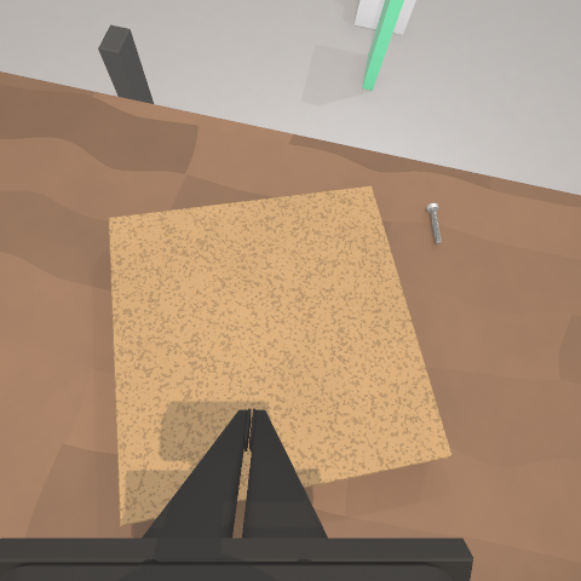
Looking down the gripper's axis, the fingertips are behind the bolt by 19 centimeters.
Aiming the end effector at the bolt requires, in the camera image, a move up.
Compared with the fingertips, the bolt sits off to the side by 15 centimeters right.
The straight-line distance between the gripper tips and the box seen at 264,340 is 10 centimeters.
The spot at pixel 447,410 sits 19 centimeters from the gripper's fingertips.
The tool-frame vertical offset from the gripper line to the spot at pixel 93,154 comes out to 13 centimeters up.
Straight-line range from the fingertips to the spot at pixel 243,328: 11 centimeters.
